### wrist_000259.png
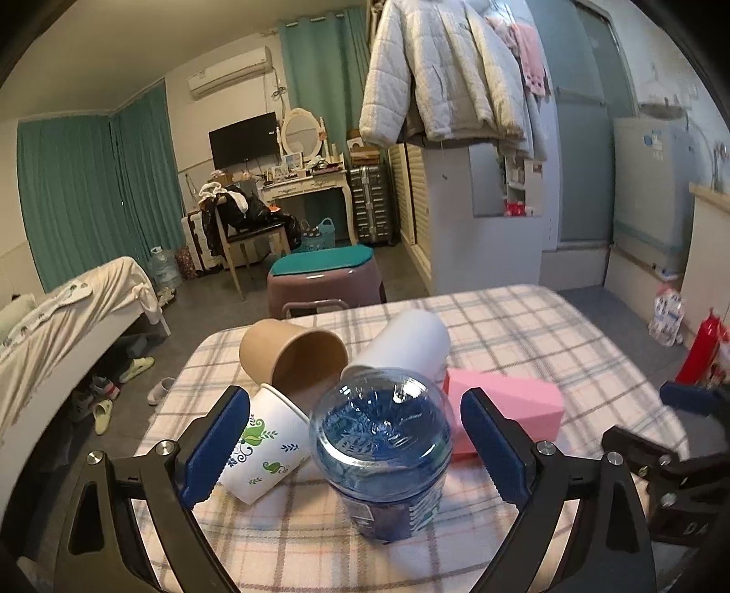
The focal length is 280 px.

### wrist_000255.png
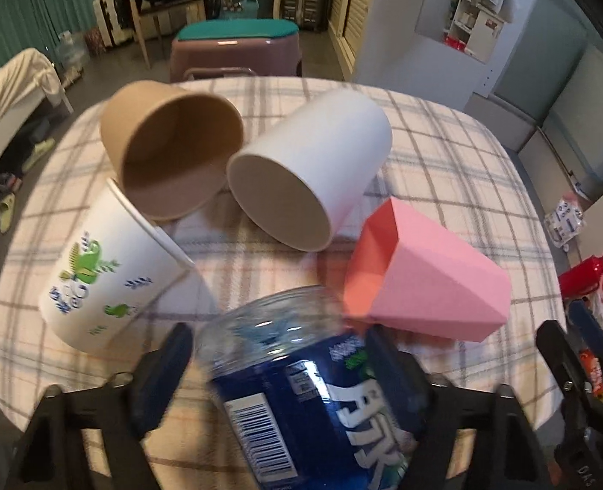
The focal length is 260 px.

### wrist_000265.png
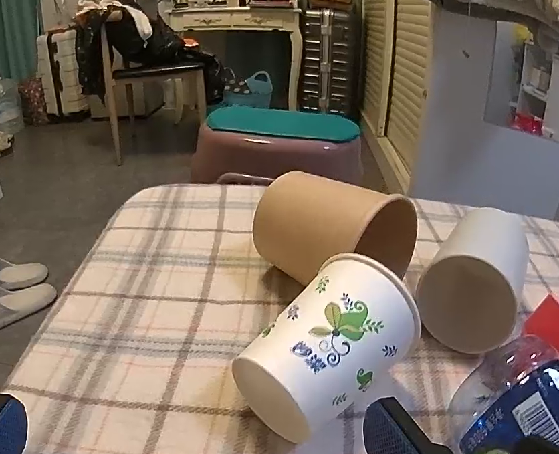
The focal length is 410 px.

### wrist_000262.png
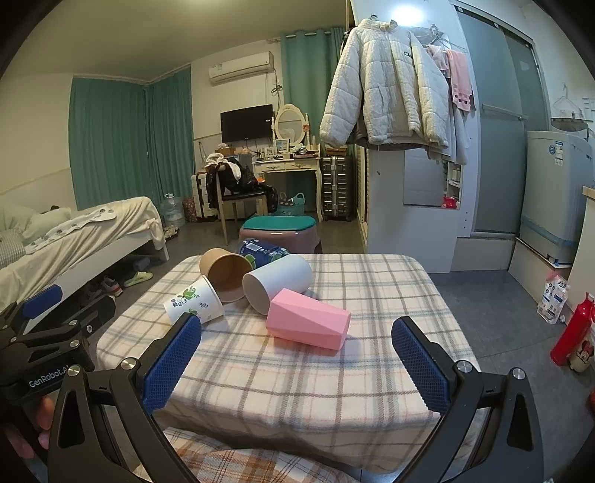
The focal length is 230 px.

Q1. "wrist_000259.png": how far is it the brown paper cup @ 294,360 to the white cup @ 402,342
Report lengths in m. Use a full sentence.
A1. A straight line from the brown paper cup @ 294,360 to the white cup @ 402,342 would be 0.146 meters long.

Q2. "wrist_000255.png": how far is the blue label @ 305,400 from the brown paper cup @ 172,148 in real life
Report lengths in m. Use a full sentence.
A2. From the brown paper cup @ 172,148 to the blue label @ 305,400 it is 0.214 meters.

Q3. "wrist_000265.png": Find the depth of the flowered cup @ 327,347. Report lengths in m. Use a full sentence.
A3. From the lens, the flowered cup @ 327,347 is about 0.174 meters away.

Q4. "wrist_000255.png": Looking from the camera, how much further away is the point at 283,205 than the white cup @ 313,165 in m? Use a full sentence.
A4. The extra depth of the point at 283,205 over the white cup @ 313,165 is 0.022 meters.

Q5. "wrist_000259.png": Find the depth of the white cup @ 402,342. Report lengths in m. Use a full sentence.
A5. From the look of it, the white cup @ 402,342 is 0.232 meters from the camera.

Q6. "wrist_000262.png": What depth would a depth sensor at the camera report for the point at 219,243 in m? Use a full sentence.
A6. The point at 219,243 lies at roughly 2.115 meters from the camera.

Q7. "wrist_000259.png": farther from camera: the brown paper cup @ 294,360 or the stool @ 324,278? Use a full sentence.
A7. Given the brown paper cup @ 294,360 and the stool @ 324,278, the farther one from the lens is the stool.

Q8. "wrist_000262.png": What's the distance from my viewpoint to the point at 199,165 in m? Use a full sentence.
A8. The distance from the camera to the point at 199,165 comes out to 2.991 meters.

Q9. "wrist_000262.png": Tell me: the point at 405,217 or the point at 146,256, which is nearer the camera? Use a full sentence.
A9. Between the point at 405,217 and the point at 146,256, the one that comes first in depth is the point at 405,217.

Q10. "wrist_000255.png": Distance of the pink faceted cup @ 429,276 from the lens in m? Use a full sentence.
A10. From the look of it, the pink faceted cup @ 429,276 is 0.105 meters from the camera.

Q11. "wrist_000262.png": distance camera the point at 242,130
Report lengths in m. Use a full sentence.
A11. The distance from the camera to the point at 242,130 comes out to 2.620 meters.

